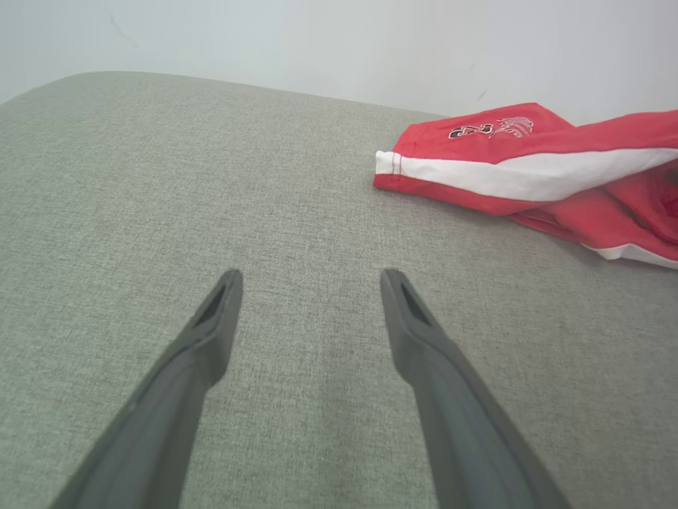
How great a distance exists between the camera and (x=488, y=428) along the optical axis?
0.062 m

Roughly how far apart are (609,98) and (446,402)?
726mm

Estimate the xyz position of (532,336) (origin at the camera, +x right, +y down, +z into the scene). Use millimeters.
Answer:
(104, 44, 190)

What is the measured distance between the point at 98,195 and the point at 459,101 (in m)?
0.568

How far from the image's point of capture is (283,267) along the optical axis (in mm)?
191

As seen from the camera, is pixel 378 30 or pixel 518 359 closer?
pixel 518 359

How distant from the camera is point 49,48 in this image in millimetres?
520

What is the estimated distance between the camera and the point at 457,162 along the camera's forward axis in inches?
9.11

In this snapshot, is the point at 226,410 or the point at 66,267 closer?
the point at 226,410

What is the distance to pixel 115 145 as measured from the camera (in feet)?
0.822

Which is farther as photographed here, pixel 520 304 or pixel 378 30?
pixel 378 30

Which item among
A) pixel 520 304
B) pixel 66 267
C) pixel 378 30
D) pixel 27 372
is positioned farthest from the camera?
pixel 378 30

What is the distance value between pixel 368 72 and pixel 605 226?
455 millimetres

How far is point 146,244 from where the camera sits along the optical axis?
7.33 inches

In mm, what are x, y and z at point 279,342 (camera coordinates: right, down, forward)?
(-29, 43, 163)

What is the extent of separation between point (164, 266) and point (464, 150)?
0.681 ft

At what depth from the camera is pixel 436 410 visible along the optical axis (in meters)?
0.071

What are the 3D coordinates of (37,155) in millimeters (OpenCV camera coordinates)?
(-223, -74, 232)

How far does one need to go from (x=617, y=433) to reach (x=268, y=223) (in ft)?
0.692

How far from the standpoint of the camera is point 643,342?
0.201 metres

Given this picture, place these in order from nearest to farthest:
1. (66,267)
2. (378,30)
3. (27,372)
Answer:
1. (27,372)
2. (66,267)
3. (378,30)

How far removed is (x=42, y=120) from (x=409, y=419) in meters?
0.367

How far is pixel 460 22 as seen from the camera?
52.9 cm
